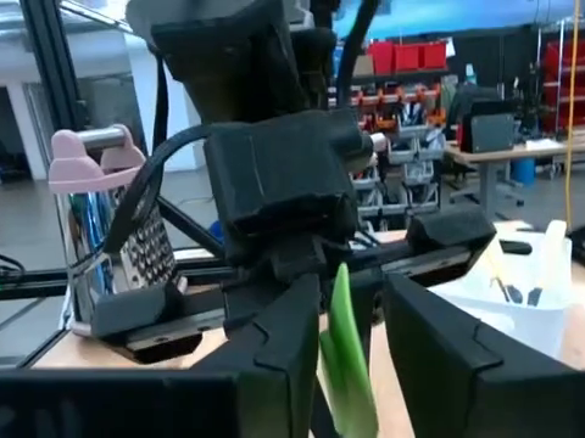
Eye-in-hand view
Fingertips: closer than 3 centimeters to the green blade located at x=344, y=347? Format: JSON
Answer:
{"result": true}
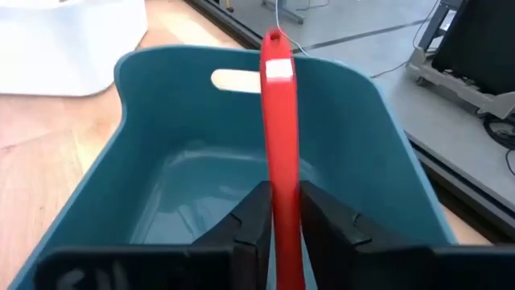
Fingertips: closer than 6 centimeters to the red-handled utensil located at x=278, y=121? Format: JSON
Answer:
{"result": true}
